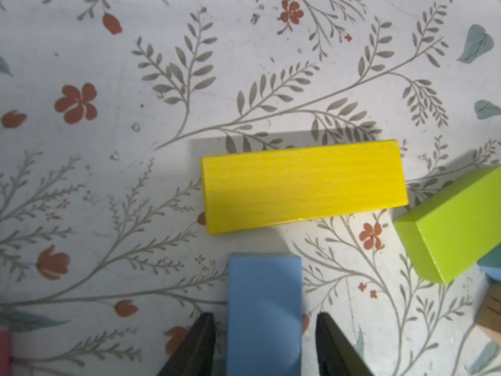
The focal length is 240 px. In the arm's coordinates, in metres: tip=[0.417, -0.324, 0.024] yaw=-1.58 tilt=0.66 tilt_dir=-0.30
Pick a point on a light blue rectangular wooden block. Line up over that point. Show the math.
Light blue rectangular wooden block: at (264, 290)
Where the gripper would land: (263, 323)
Error right in the image ≈ -0.001 m
Error up in the image ≈ 0.013 m
Image right, in the arm's axes = (cos(yaw), sin(yaw)) = (cos(-1.58), sin(-1.58)) = (-0.009, -1.000)
Image up, in the arm's axes = (-sin(yaw), cos(yaw)) = (1.000, -0.009)
Move = error right × image right + error up × image up = -0.001 × (-0.009, -1.000) + 0.013 × (1.000, -0.009) = (0.013, 0.001) m
New position = tip + move = (0.417, -0.324) + (0.013, 0.001) = (0.430, -0.323) m
Length of the move = √(0.013² + 0.001²) = 0.013 m
Lined up before the move (within 0.02 m)? 0.013 < 0.02, so yes
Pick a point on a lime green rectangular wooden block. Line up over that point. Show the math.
Lime green rectangular wooden block: at (460, 223)
Where the gripper would land: (263, 323)
Error right in the image ≈ 0.093 m
Error up in the image ≈ 0.037 m
Image right, in the arm's axes = (cos(yaw), sin(yaw)) = (cos(-1.58), sin(-1.58)) = (-0.009, -1.000)
Image up, in the arm's axes = (-sin(yaw), cos(yaw)) = (1.000, -0.009)
Move = error right × image right + error up × image up = 0.093 × (-0.009, -1.000) + 0.037 × (1.000, -0.009) = (0.036, -0.093) m
New position = tip + move = (0.417, -0.324) + (0.036, -0.093) = (0.453, -0.417) m
Length of the move = √(0.036² + (-0.093)²) = 0.100 m
Lined up before the move (within 0.02 m)? 0.100 ≥ 0.02, so no
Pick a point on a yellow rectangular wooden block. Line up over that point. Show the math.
Yellow rectangular wooden block: at (303, 185)
Where the gripper would land: (263, 323)
Error right in the image ≈ 0.016 m
Error up in the image ≈ 0.052 m
Image right, in the arm's axes = (cos(yaw), sin(yaw)) = (cos(-1.58), sin(-1.58)) = (-0.009, -1.000)
Image up, in the arm's axes = (-sin(yaw), cos(yaw)) = (1.000, -0.009)
Move = error right × image right + error up × image up = 0.016 × (-0.009, -1.000) + 0.052 × (1.000, -0.009) = (0.052, -0.016) m
New position = tip + move = (0.417, -0.324) + (0.052, -0.016) = (0.469, -0.340) m
Length of the move = √(0.052² + (-0.016)²) = 0.054 m
Lined up before the move (within 0.02 m)? 0.054 ≥ 0.02, so no
